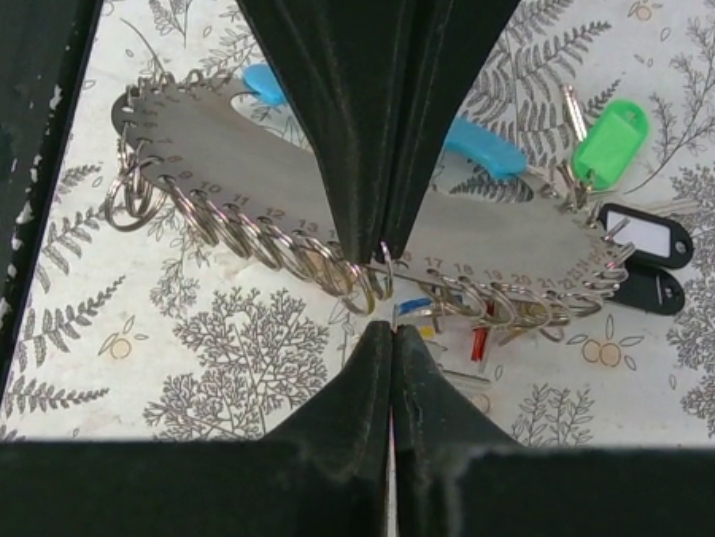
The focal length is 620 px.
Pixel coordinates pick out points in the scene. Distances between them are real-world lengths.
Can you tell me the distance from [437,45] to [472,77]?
13mm

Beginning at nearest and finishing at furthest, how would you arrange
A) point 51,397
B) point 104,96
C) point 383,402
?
point 383,402 < point 51,397 < point 104,96

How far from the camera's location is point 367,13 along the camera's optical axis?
0.325 feet

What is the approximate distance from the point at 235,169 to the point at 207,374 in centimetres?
9.3

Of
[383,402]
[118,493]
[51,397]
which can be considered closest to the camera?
[118,493]

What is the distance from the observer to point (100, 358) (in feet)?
0.78

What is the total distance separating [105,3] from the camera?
0.883ft

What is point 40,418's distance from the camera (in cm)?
23.4

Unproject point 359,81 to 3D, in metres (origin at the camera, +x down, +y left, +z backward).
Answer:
(-0.033, -0.001, -0.110)

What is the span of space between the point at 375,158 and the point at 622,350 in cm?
17.1

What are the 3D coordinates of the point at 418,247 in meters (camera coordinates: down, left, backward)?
(-0.006, -0.019, -0.186)

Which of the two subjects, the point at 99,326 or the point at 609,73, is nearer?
the point at 99,326

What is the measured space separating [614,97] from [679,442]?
0.495ft

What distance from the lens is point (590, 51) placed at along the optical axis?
0.28m

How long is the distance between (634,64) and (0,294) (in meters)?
0.28

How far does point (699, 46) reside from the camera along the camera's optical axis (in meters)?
0.28

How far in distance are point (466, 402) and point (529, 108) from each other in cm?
20.4

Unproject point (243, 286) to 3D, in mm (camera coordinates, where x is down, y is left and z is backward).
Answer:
(7, 44, -247)

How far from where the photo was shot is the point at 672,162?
0.27m

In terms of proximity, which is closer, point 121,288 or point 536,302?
point 536,302

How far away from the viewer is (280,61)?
0.14 meters

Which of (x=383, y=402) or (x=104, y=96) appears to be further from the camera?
(x=104, y=96)

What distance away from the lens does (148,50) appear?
26.6 cm
